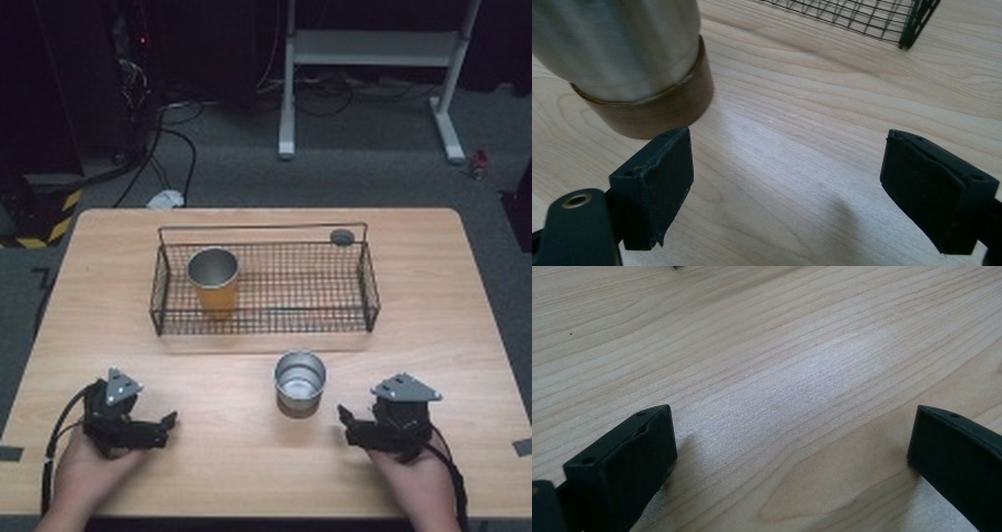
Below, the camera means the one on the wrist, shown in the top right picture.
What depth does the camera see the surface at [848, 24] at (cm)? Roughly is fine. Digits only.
19
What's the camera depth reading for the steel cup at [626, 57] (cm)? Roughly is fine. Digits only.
9
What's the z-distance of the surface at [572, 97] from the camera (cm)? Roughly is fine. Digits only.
15
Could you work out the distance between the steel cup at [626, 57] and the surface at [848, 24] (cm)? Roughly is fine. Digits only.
17
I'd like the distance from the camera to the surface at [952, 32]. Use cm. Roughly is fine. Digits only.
19
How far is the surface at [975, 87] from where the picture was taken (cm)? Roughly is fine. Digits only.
16
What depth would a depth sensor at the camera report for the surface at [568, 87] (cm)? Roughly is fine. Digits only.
15
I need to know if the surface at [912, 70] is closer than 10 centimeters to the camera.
No
